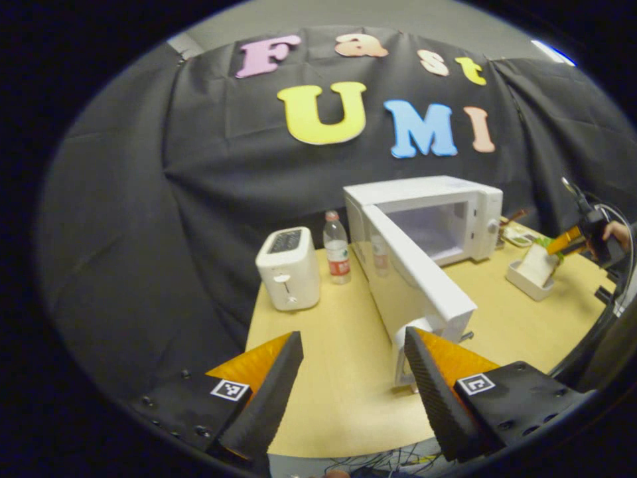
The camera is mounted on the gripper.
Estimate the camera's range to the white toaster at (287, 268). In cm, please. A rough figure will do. 48cm.
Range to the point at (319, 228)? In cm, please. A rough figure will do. 83cm.
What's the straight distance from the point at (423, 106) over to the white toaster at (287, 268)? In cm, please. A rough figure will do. 93cm.
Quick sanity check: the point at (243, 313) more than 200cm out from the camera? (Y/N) N.
